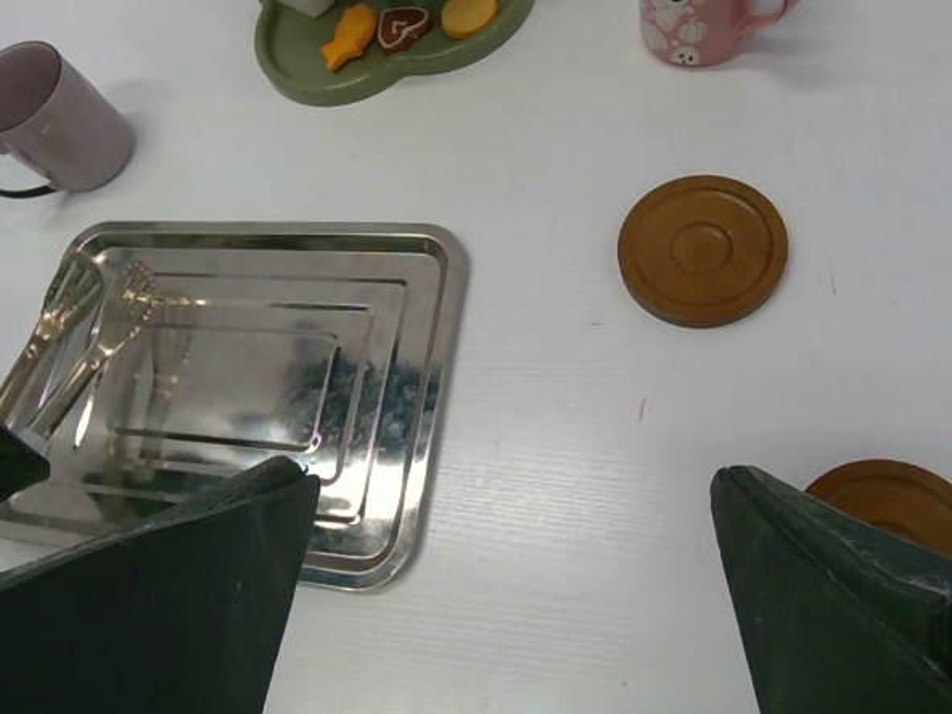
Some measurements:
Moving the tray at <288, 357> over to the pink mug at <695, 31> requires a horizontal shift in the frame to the right.
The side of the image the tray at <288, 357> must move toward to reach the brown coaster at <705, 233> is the right.
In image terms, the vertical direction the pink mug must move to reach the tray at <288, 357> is down.
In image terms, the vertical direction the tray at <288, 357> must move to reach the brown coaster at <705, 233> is up.
